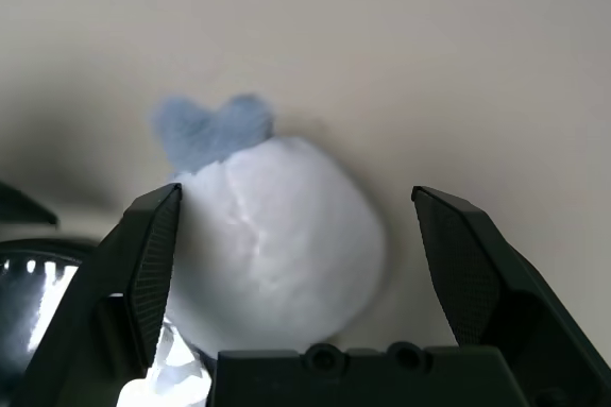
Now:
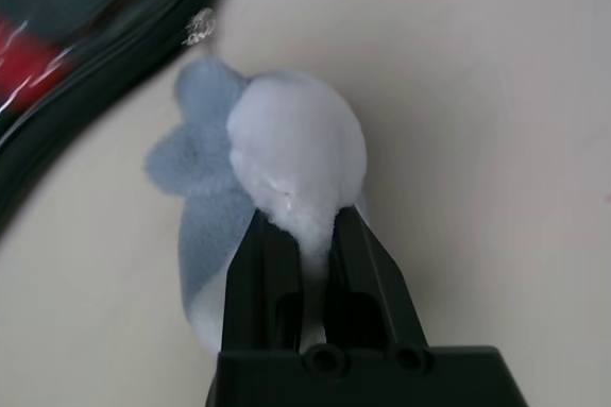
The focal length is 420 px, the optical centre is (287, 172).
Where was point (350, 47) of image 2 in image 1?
out of view
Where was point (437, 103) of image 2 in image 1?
out of view
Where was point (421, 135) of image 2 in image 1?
out of view
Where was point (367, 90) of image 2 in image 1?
out of view
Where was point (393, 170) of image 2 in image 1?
out of view
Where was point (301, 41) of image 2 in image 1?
out of view
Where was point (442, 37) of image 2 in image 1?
out of view
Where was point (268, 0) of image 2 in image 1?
out of view
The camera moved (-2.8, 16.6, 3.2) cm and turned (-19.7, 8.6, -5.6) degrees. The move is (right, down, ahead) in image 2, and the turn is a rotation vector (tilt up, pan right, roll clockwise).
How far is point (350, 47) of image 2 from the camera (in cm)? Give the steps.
Same point in image 1: out of view, so can't triangulate
Estimated depth ≈ 18.8 cm
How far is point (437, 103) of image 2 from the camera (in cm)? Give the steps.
Same point in image 1: out of view, so can't triangulate
Estimated depth ≈ 19.3 cm
